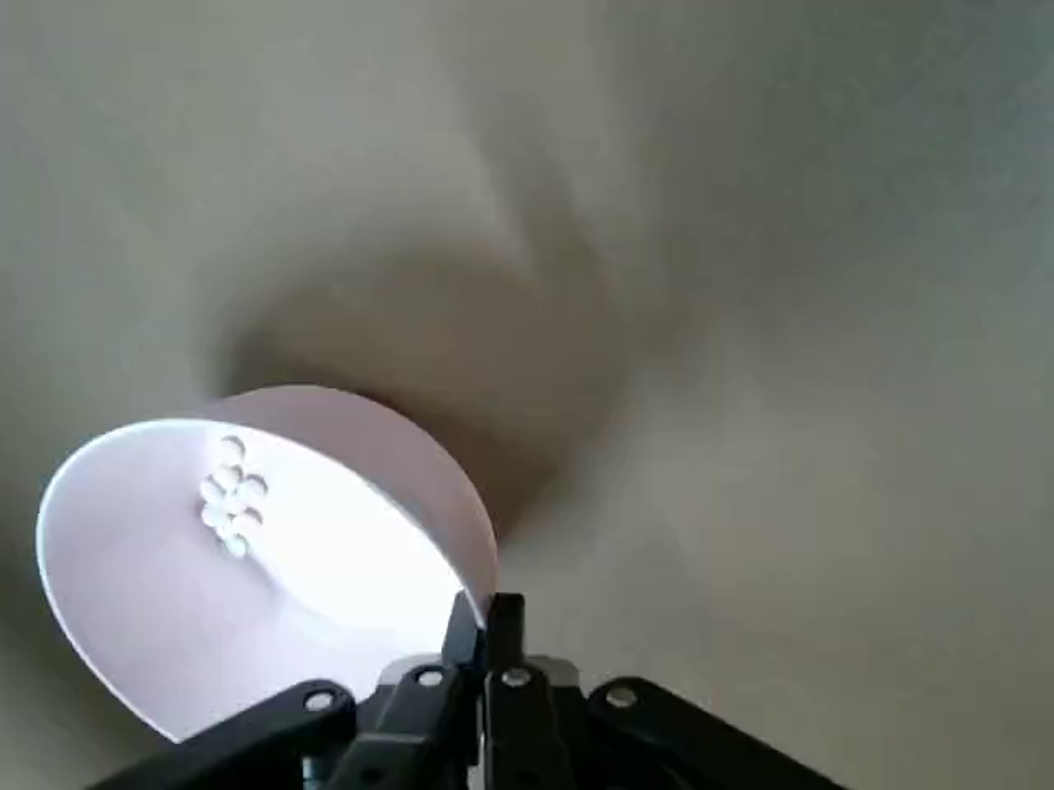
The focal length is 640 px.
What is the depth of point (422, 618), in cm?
19.6
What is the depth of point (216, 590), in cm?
18.9
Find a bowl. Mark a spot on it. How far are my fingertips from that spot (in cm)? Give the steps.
Where the fingertips would meet: at (494, 621), depth ≈ 15.6 cm
Bowl: at (387, 440), depth ≈ 14.6 cm
Ahead = object depth − fingertip depth = 14.6 − 15.6 = -1.0 cm
Right of the fingertips ≈ -2.4 cm
Down from the fingertips ≈ -4.5 cm
Distance = √(ahead² + right² + down²) = √((-1.0)² + (-2.4)² + (-4.5)²) = 5.2 cm
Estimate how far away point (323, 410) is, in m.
0.145
